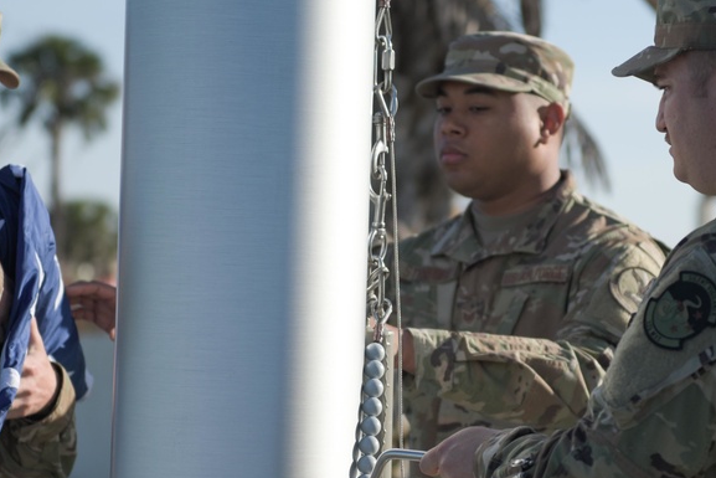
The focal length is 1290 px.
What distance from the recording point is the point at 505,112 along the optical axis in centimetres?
365

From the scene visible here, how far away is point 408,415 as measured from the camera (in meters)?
3.57

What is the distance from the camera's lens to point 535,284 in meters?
3.50

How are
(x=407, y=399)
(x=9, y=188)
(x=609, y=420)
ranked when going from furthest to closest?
1. (x=407, y=399)
2. (x=9, y=188)
3. (x=609, y=420)

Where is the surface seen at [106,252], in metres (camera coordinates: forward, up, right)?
(40.14, -0.43, -7.89)

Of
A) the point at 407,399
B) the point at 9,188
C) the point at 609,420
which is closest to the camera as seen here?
the point at 609,420

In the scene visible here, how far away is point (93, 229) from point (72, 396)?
38.3 meters

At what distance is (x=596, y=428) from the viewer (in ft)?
6.03

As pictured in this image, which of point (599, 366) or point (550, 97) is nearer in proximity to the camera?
point (599, 366)

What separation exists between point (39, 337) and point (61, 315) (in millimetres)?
181

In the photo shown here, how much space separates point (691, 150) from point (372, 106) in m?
0.53

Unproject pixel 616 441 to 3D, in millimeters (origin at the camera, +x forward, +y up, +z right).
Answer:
(1804, -282, 359)

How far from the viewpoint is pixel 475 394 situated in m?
2.93

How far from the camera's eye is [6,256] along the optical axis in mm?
2725

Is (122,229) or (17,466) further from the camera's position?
(17,466)

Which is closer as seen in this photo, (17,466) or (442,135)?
(17,466)

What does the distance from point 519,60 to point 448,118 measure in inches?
10.6

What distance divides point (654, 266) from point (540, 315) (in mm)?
324

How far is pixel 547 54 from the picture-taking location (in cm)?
378

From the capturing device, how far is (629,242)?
3.41m

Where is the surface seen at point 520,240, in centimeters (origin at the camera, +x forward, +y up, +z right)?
(360, 0, 45)

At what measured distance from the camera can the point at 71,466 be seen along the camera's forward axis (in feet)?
10.1

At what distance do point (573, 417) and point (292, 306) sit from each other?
5.13ft
